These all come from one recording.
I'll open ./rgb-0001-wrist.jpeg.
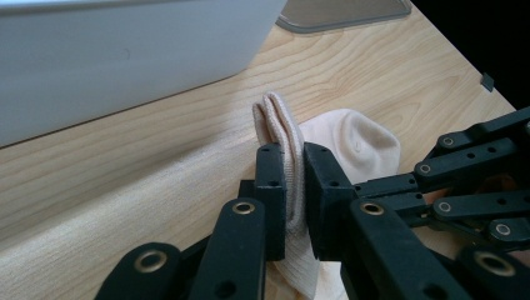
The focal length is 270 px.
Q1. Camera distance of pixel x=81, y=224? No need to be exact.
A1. ~122mm

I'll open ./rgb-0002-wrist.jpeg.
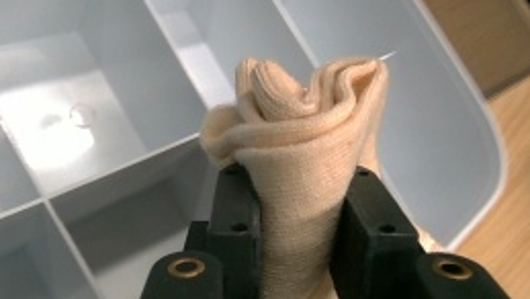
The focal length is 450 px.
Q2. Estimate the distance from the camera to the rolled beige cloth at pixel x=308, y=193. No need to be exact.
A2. ~87mm

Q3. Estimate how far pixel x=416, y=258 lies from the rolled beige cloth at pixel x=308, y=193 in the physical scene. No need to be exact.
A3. ~24mm

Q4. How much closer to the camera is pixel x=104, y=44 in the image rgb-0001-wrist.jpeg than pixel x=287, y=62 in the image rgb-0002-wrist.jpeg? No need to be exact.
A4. 100mm

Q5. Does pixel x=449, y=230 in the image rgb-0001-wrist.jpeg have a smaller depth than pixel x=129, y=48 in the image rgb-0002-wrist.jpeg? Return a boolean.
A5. true

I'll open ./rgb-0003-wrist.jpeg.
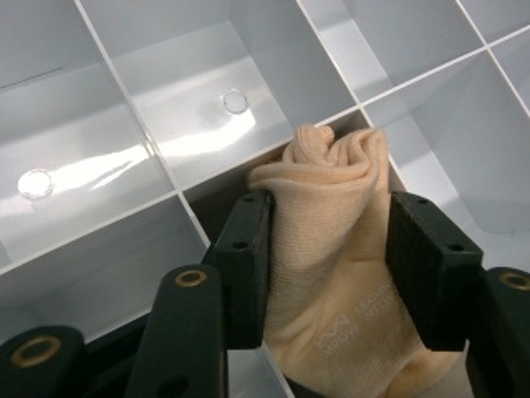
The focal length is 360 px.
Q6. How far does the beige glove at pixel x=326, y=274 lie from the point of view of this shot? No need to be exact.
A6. ~88mm

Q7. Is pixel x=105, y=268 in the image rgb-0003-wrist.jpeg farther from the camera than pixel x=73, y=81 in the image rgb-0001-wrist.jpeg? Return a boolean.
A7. true

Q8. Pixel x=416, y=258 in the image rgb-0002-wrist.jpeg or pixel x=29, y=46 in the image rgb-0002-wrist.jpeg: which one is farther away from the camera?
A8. pixel x=29, y=46 in the image rgb-0002-wrist.jpeg

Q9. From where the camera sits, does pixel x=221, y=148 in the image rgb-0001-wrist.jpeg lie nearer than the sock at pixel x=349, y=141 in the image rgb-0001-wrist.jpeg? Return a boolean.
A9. true

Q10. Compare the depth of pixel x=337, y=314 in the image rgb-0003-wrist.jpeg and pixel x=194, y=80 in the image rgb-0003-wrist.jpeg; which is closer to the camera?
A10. pixel x=337, y=314 in the image rgb-0003-wrist.jpeg

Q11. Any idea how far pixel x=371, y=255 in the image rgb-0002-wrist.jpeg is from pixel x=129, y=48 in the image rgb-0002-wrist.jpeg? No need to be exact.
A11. ~135mm

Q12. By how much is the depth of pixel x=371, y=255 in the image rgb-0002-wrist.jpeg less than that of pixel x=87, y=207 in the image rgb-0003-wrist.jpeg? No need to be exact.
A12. 71mm

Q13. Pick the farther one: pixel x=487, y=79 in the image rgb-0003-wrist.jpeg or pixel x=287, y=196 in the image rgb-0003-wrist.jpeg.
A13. pixel x=487, y=79 in the image rgb-0003-wrist.jpeg

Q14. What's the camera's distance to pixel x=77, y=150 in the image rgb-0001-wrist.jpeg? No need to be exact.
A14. ~136mm

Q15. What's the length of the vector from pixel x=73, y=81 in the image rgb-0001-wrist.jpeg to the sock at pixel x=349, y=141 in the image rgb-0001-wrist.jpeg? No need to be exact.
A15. ~174mm

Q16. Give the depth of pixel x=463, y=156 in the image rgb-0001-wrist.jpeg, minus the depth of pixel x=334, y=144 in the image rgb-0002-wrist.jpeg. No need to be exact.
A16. 51mm

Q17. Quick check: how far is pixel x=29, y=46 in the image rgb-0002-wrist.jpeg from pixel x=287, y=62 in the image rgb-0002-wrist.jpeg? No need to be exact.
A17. ~110mm

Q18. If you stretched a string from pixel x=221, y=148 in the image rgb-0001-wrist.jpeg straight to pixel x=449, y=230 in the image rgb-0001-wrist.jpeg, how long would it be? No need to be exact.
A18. ~129mm

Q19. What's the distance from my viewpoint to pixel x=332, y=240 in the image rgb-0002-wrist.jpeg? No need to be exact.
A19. ~91mm

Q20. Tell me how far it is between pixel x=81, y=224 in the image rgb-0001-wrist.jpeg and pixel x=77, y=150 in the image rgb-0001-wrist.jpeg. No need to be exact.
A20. ~38mm

